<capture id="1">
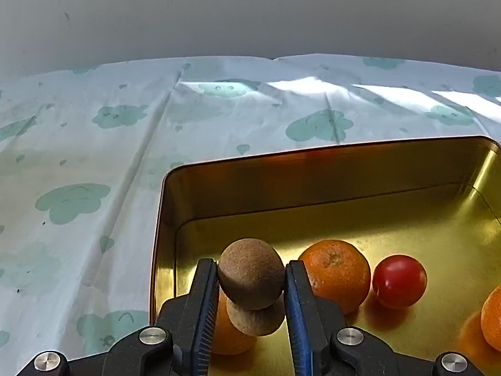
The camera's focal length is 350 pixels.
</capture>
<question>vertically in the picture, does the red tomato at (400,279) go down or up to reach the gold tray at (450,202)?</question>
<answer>up</answer>
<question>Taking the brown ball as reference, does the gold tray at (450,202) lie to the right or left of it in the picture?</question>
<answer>right</answer>
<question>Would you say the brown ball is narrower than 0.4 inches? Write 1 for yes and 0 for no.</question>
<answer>0</answer>
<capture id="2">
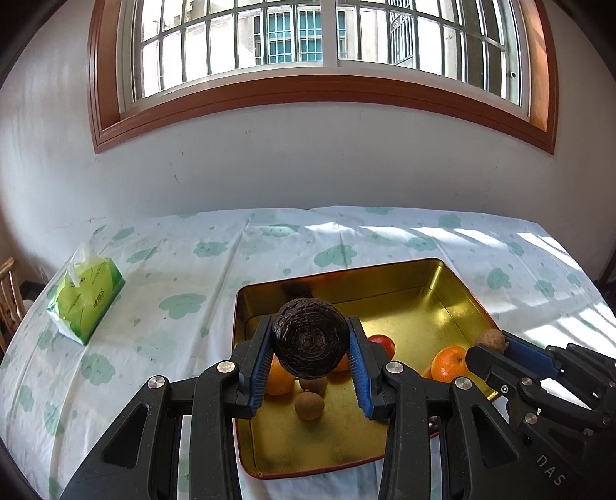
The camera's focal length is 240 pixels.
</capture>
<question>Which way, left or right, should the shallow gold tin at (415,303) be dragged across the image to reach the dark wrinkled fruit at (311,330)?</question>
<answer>left</answer>
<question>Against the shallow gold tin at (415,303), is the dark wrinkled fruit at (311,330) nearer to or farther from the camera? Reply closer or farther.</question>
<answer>closer</answer>
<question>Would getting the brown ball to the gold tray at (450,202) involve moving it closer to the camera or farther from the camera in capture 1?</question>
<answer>farther</answer>
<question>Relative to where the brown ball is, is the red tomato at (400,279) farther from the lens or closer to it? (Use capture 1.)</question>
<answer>farther</answer>
